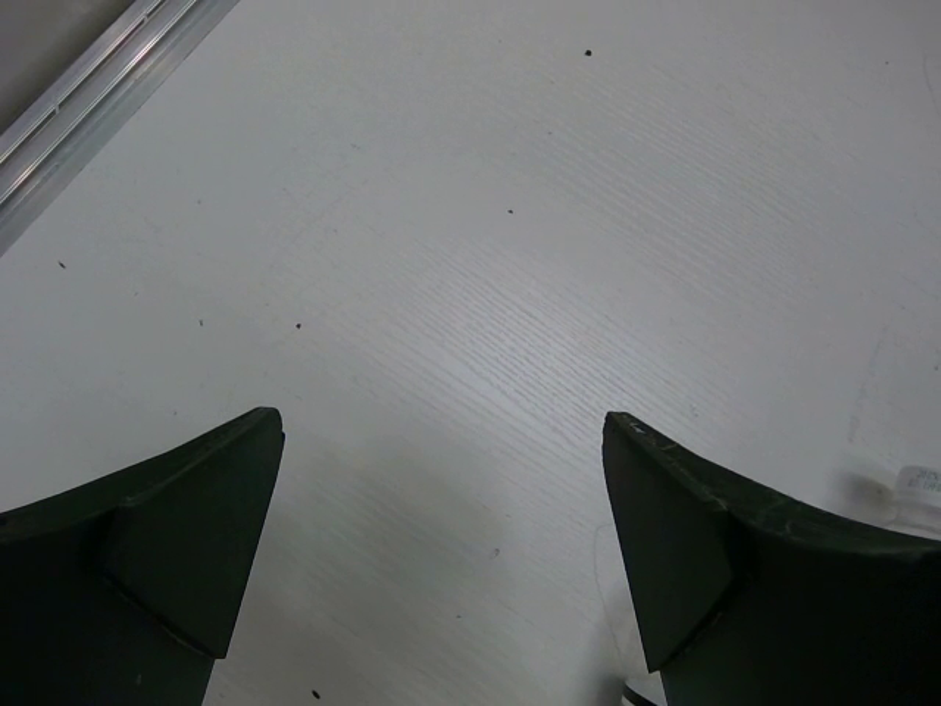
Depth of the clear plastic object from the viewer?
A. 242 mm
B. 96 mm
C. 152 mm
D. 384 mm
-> A.
